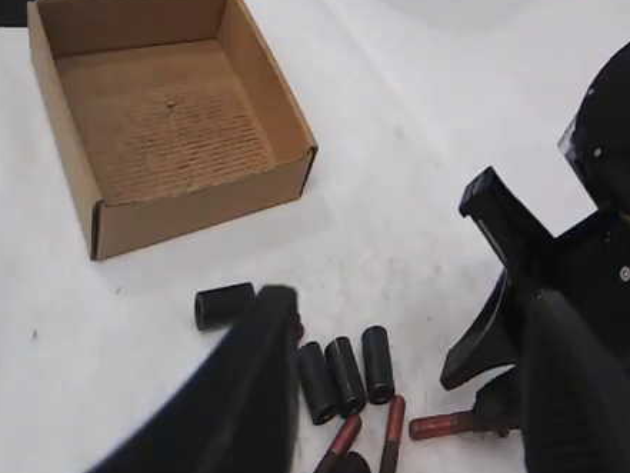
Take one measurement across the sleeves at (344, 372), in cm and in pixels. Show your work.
Real size ≈ 3.5 cm
Opposite edges: (335, 340), (355, 411)
Size in the image = √((355 − 335)² + (411 − 340)²) = 74 px
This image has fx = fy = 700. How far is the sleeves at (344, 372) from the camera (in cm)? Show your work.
Distance from the camera = focal length × real size ÷ size in the image = 700 × 3.5 ÷ 74 = 33.1 cm
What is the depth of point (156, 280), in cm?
35.9
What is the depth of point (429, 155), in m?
0.485
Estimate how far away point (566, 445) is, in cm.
10.1
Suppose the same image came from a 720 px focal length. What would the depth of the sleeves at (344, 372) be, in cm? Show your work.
Distance from the camera = focal length × real size ÷ size in the image = 720 × 3.5 ÷ 74 = 34.1 cm
